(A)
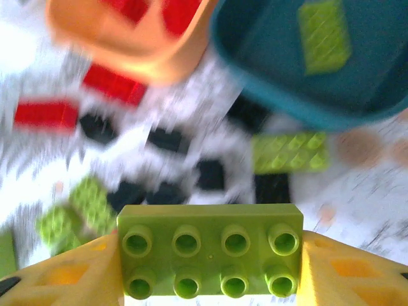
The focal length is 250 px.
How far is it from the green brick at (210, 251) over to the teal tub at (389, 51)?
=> 26.3cm
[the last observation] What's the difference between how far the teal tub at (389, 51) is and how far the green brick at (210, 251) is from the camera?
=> 15.1cm
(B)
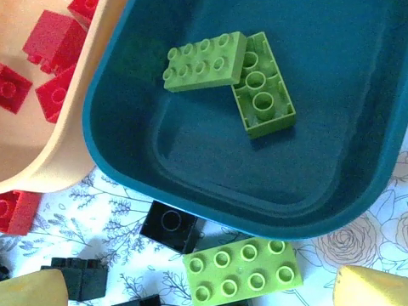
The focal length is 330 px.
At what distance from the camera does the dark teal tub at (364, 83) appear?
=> 21.9cm
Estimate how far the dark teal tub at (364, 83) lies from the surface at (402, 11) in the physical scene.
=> 4.7cm
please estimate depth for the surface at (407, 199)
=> 19.6cm
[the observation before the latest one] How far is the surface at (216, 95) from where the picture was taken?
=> 26.0cm
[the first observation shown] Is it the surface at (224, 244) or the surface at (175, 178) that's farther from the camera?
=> The surface at (175, 178)
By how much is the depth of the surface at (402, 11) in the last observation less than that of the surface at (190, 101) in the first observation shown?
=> 5.6cm
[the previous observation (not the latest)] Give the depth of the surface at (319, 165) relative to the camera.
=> 20.8cm
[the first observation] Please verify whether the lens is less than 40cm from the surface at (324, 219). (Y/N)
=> Y
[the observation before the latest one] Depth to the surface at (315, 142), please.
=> 21.1cm
